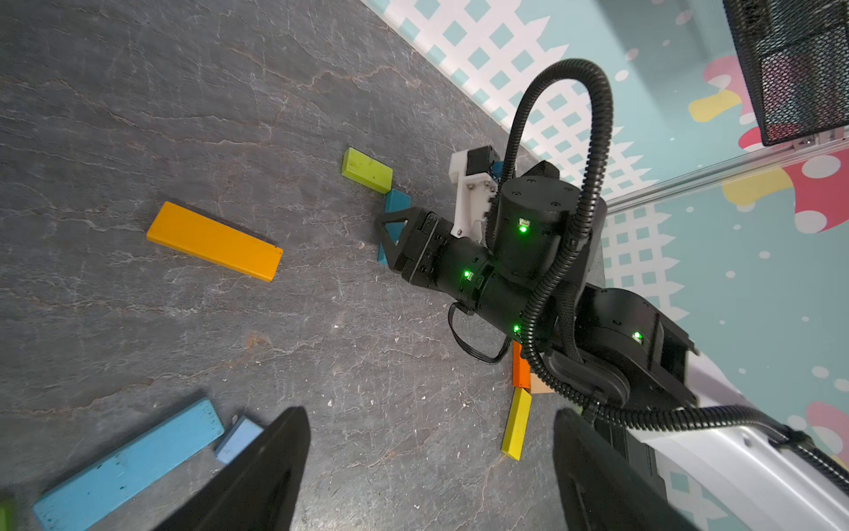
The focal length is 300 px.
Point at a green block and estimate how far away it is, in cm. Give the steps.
Location: (364, 170)
Edges: (343, 159), (391, 183)
Apparent size = sqrt((391 - 343)^2 + (183 - 159)^2) = 54 px
True size: about 6.2 cm
Distance = focal length * true size / apparent size = 300 * 6.2 / 54 = 34.4 cm
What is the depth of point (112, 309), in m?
0.21
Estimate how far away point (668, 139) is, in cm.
65.7
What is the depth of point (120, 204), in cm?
22.3
